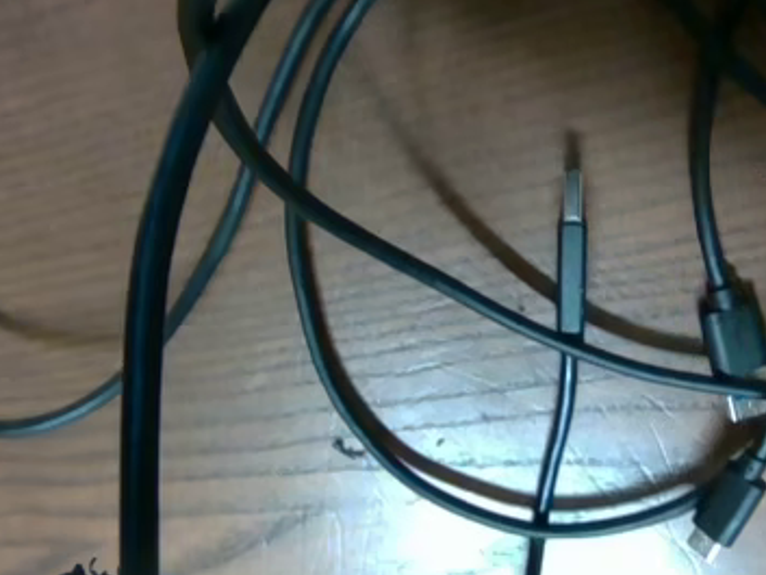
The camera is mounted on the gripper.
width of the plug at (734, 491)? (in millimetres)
Around 13 millimetres across.
